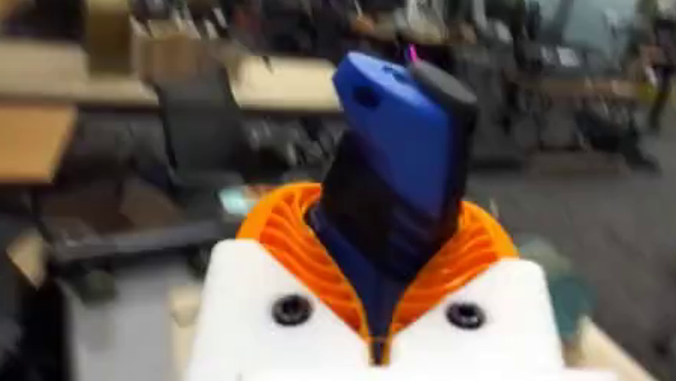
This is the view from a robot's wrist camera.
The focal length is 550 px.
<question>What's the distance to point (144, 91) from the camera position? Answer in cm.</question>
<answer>~223.3 cm.</answer>
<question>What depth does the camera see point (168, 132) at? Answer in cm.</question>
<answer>~178.2 cm.</answer>
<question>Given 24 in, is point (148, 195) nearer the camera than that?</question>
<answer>No.</answer>
